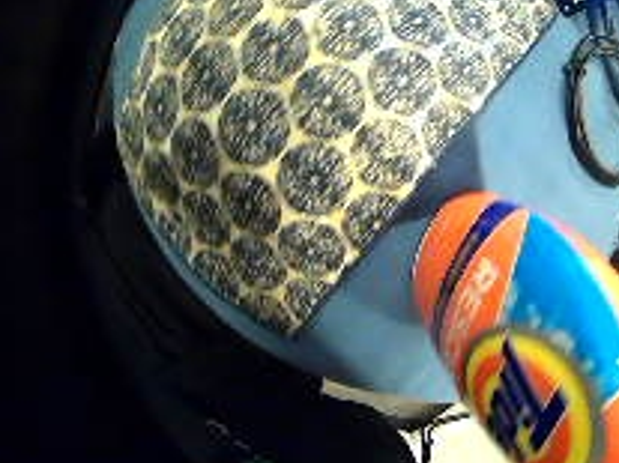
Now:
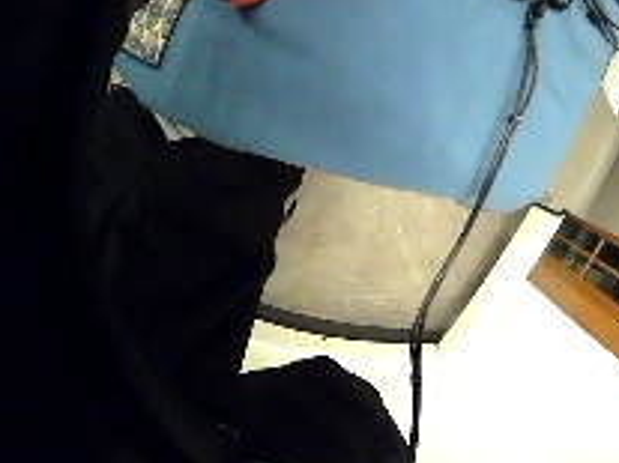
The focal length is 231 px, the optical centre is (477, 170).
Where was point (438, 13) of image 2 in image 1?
hidden
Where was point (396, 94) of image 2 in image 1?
hidden
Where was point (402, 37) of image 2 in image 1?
hidden
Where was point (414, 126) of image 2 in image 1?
hidden
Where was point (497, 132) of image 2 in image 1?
hidden
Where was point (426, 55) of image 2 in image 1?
hidden
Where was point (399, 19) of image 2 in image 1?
hidden
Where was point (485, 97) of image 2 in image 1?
hidden
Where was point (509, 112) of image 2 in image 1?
hidden
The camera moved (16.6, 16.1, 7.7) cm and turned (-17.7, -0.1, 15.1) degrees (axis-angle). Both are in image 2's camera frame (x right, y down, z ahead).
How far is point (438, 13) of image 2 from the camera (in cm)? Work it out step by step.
Match in image 1: hidden, so can't triangulate
Depth ≈ 17.9 cm
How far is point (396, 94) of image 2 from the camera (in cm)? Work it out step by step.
Match in image 1: hidden, so can't triangulate
Depth ≈ 18.3 cm
